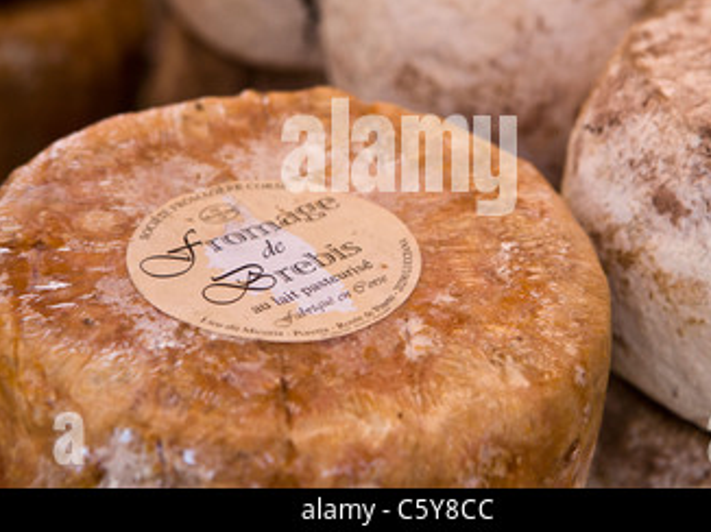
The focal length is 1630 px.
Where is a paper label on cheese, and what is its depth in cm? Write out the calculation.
Position in the image: (273, 262)
Opposite edges: (127, 256), (419, 267)
Apparent size = sqrt((419 - 127)^2 + (267 - 256)^2) = 292 px
Actual size ≈ 8.5 cm
Distance from the camera = focal length * actual size / apparent size = 1630 * 8.5 / 292 = 47.4 cm
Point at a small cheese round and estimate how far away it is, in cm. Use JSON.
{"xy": [262, 397], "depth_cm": 42.5}
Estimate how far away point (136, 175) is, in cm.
50.3
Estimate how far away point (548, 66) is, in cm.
61.3
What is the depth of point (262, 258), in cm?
47.5
